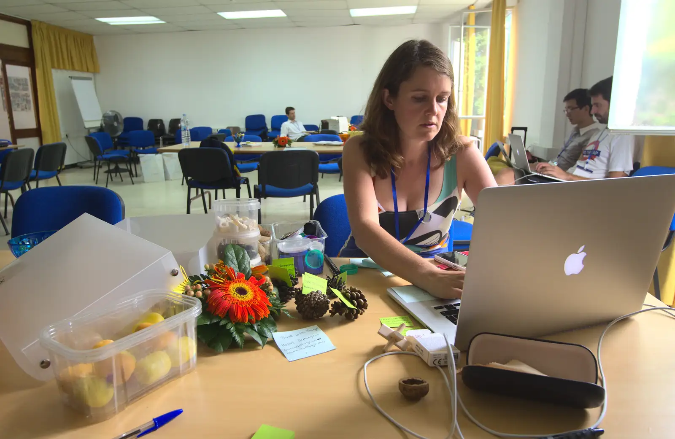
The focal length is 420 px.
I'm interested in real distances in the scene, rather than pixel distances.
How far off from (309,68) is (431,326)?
898cm

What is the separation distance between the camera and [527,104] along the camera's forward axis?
225 inches

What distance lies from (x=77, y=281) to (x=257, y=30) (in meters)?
9.27

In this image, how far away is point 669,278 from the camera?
2.32 metres

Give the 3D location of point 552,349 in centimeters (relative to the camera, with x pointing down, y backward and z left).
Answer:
(22, -71, -36)

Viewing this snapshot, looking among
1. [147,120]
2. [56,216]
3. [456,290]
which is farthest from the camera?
[147,120]

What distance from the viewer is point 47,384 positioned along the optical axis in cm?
71

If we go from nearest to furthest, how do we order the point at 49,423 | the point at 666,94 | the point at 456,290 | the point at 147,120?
the point at 49,423 → the point at 456,290 → the point at 666,94 → the point at 147,120

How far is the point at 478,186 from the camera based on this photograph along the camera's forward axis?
4.61 ft

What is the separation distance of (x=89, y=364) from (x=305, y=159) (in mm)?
3203

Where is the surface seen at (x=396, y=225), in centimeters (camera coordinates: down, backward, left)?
(2, -146, -20)

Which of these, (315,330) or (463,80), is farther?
(463,80)

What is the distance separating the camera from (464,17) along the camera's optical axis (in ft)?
23.3

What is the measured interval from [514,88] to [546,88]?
1.41m

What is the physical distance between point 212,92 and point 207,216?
9.07m

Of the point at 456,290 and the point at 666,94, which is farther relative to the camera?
the point at 666,94

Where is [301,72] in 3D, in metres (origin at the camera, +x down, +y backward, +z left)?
(-3.17, -9.14, 0.77)

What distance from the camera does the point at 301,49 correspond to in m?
9.03

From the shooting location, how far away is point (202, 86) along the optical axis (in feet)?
30.7

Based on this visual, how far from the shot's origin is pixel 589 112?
368cm

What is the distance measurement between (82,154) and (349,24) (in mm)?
6432

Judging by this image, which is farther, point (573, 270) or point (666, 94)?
point (666, 94)

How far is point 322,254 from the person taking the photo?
3.97ft
